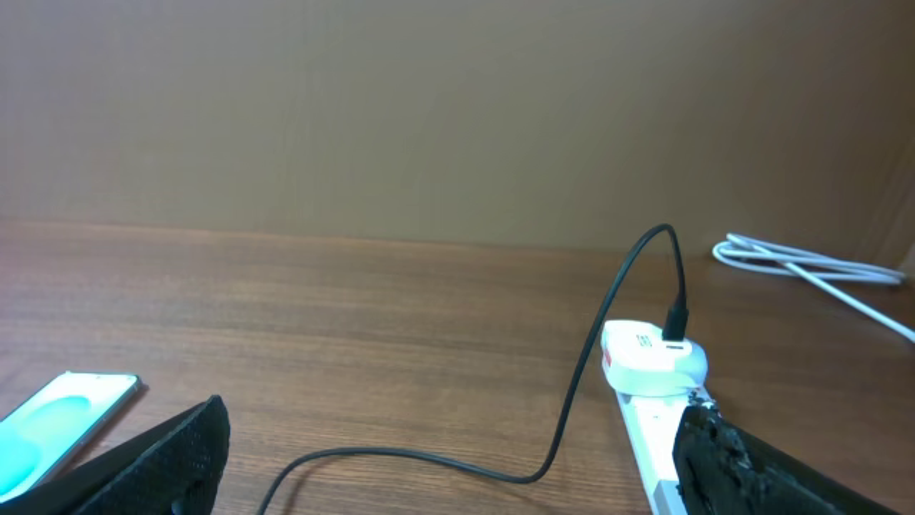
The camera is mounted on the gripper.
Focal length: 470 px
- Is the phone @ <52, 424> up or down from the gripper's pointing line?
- down
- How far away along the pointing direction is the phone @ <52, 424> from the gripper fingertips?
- 16.8 cm
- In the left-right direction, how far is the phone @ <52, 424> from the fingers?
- 28.0 cm left
